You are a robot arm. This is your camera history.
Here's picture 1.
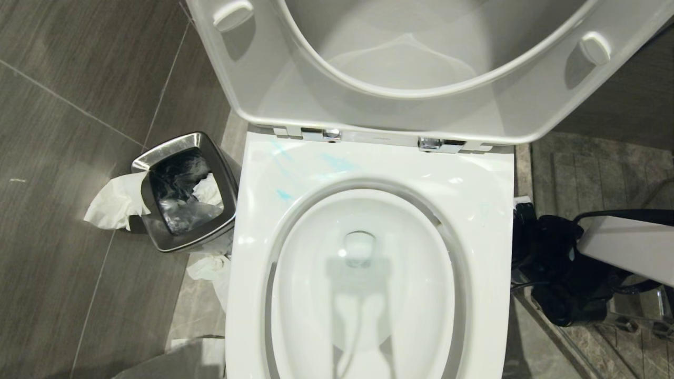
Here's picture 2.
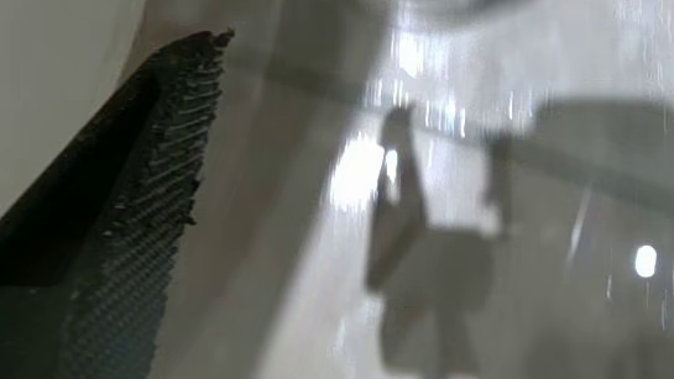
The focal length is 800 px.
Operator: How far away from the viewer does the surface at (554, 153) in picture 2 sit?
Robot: about 275 millimetres
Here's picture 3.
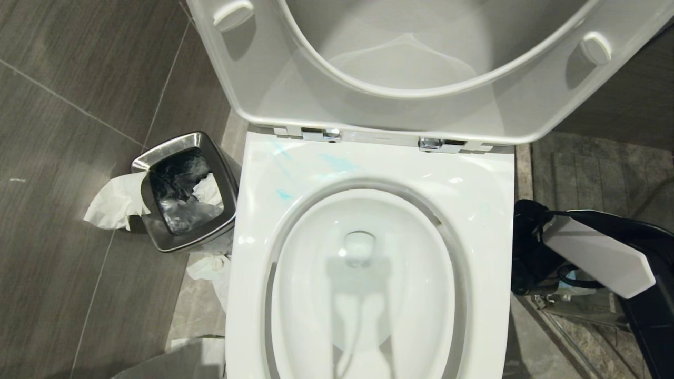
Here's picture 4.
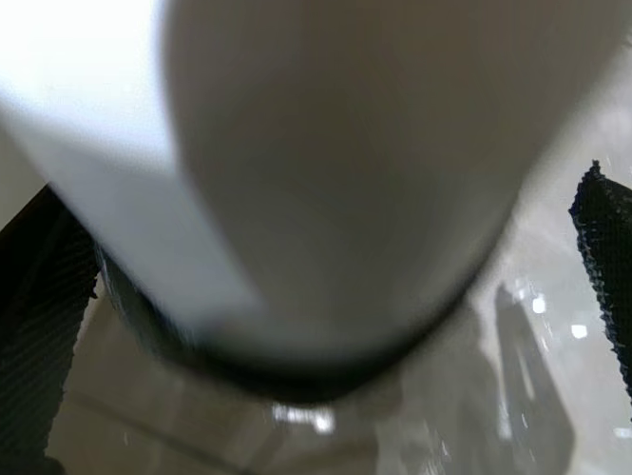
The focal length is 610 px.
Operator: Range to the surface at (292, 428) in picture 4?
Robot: about 249 millimetres
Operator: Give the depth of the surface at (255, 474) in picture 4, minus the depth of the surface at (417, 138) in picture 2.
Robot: -39 millimetres
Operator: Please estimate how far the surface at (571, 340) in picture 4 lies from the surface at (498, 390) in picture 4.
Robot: about 38 millimetres
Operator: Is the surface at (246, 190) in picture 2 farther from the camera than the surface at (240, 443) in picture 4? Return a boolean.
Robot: true
